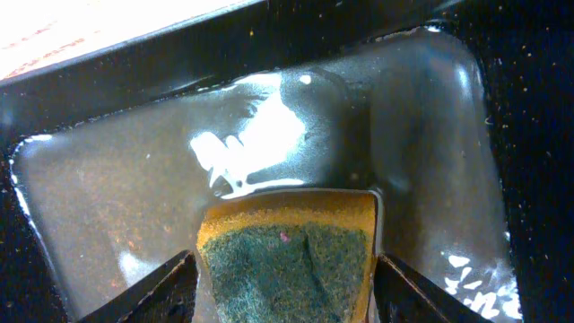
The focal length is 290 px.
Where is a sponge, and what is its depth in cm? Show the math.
Position in the image: (285, 241)
Endpoints: (202, 257), (372, 256)
Size in pixels = sqrt((372 - 202)^2 + (257 - 256)^2) = 170 px
Actual size: about 5.2 cm
Distance = focal length * actual size / size in pixels = 290 * 5.2 / 170 = 8.9 cm
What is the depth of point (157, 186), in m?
0.106
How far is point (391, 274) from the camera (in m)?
0.080
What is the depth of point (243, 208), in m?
0.095
